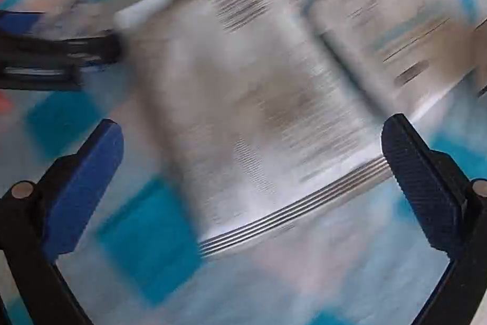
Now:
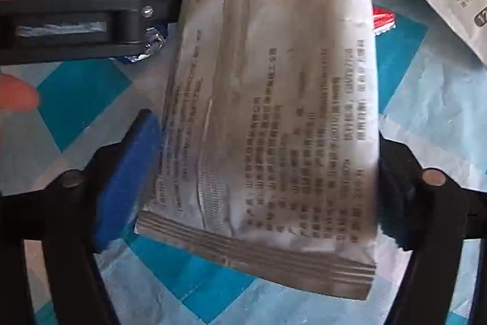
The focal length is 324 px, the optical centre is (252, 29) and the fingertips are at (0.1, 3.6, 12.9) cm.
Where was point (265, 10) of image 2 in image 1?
[204, 65]
